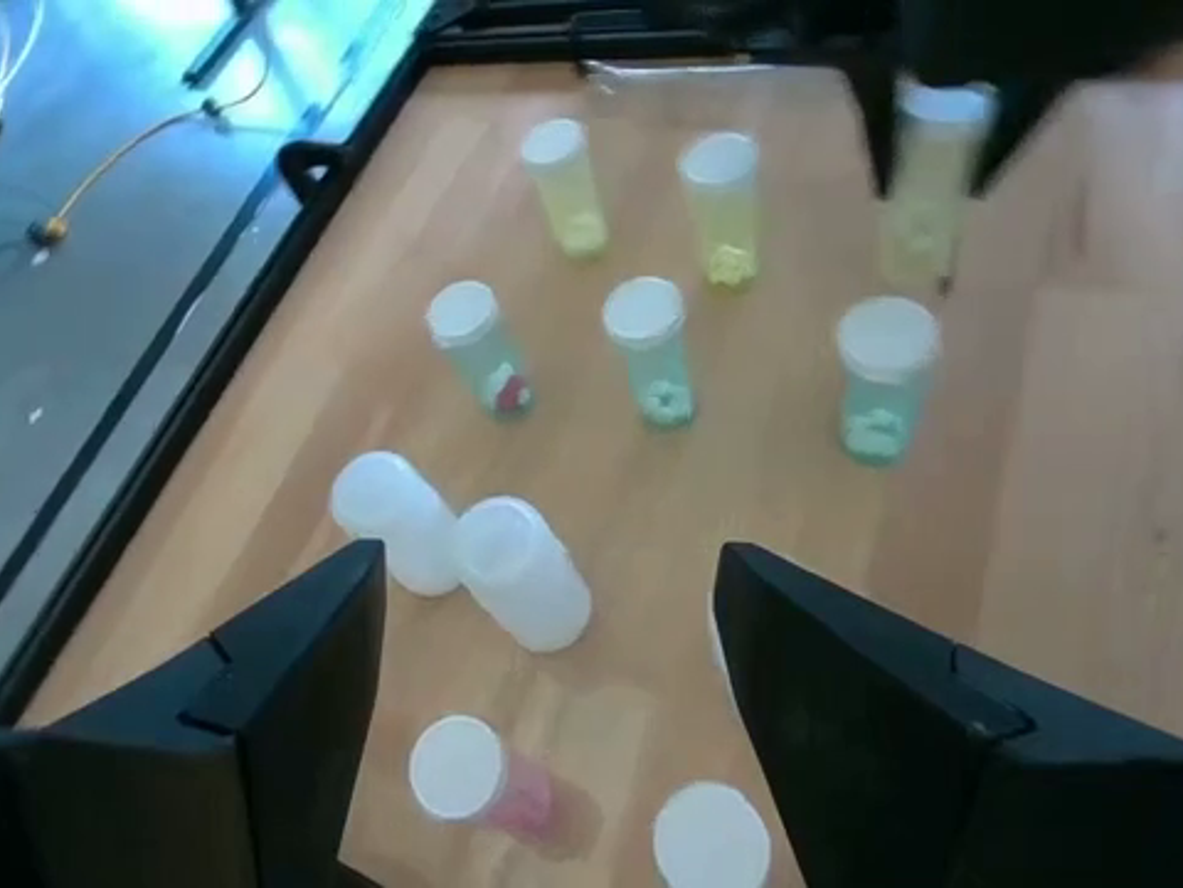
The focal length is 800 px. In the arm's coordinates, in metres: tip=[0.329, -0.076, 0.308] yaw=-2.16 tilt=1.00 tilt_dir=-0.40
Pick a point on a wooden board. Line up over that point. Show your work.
Wooden board: at (1053, 534)
Spot straight below the gripper: (666, 827)
Gap right in the image ≈ 0.191 m
Gap up in the image ≈ 0.143 m
Image right, in the arm's axes = (cos(yaw), sin(yaw)) = (cos(-2.16), sin(-2.16)) = (-0.556, -0.831)
Image up, in the arm's axes = (-sin(yaw), cos(yaw)) = (0.831, -0.556)
Move = gap right × image right + gap up × image up = 0.191 × (-0.556, -0.831) + 0.143 × (0.831, -0.556) = (0.013, -0.238) m
Target = tip + move = (0.329, -0.076) + (0.013, -0.238) = (0.342, -0.314) m
Distance to move = √(0.013² + (-0.238)²) = 0.238 m
Already lined up (within 0.02 m)? 0.238 ≥ 0.02, so no
